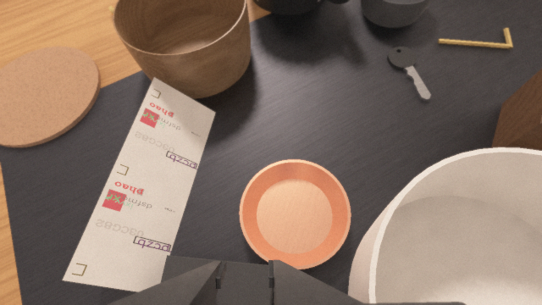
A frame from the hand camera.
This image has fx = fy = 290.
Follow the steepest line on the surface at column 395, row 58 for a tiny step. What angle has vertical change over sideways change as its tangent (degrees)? 1°.
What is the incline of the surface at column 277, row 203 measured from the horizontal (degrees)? 0°.
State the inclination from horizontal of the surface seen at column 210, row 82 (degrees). 86°.
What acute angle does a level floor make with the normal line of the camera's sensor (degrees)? 64°.
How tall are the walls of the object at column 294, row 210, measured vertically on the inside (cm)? 1.1 centimeters.
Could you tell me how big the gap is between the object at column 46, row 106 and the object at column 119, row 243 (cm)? 6.9 centimeters.
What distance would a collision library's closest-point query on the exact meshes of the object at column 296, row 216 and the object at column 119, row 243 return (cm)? 4.3 centimeters.
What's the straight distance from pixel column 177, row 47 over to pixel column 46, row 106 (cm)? 12.0 centimeters.
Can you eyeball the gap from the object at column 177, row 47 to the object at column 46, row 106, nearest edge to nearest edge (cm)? 4.1 centimeters.
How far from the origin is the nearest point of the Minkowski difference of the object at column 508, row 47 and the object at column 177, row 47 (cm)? 16.3 centimeters.
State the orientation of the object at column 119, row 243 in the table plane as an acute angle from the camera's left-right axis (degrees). 79°.
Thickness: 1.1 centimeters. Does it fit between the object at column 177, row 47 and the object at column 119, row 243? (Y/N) N.
